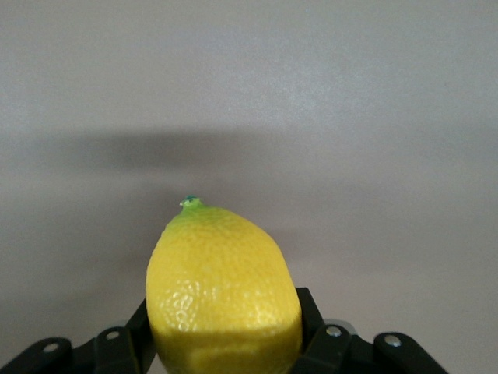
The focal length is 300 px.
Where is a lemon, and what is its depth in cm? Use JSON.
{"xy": [223, 308], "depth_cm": 10.2}
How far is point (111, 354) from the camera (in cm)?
9.8
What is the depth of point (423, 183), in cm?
25.1
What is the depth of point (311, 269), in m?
0.26
